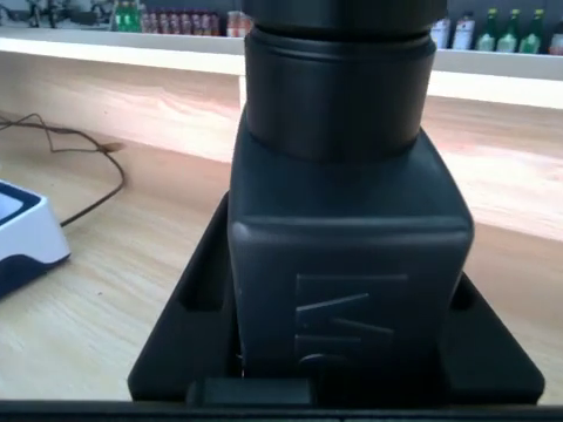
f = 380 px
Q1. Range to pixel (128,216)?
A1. Depth: 18.4 in.

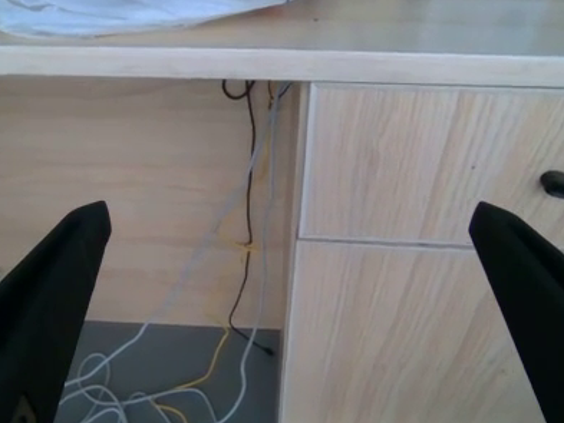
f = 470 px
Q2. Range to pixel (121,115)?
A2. Depth: 35.5 in.

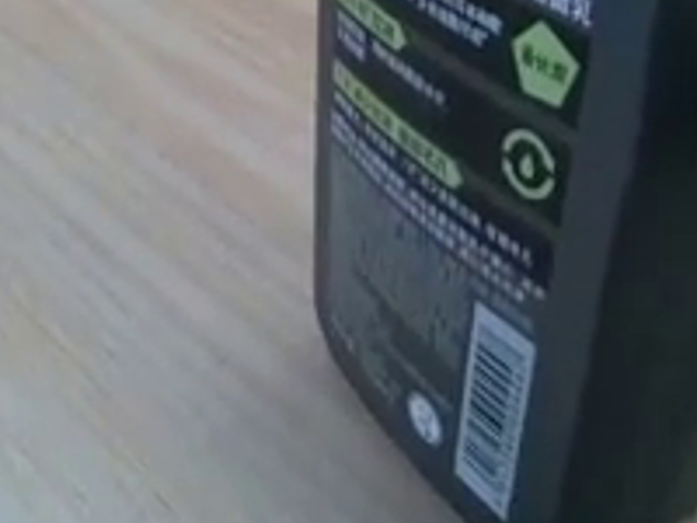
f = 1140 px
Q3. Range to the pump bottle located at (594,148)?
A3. Depth: 4.6 in.

